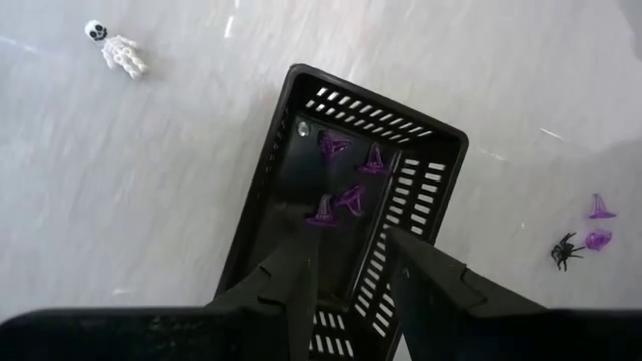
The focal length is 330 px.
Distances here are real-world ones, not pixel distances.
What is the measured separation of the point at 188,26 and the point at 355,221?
0.542 ft

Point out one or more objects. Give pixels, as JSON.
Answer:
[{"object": "black mesh basket", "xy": [291, 171]}]

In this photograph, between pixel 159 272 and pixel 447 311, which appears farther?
pixel 159 272

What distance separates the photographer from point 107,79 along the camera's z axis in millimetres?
189

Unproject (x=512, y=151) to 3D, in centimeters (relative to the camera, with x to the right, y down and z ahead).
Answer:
(15.2, -2.5, 26.2)

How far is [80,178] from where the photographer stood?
0.629ft

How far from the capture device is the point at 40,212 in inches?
7.45

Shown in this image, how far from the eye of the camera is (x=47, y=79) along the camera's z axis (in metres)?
0.18

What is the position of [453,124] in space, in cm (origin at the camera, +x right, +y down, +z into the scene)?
(9.9, -4.4, 24.6)

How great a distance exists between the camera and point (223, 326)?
0.04 m

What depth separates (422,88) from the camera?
0.24 meters

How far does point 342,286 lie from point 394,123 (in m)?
0.12

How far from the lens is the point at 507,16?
0.24 meters

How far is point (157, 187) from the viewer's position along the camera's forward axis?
0.665ft

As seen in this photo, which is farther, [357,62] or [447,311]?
[357,62]

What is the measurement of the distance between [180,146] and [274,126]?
7.8 cm

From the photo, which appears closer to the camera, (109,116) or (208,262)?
(109,116)

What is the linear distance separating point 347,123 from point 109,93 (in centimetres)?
14.5
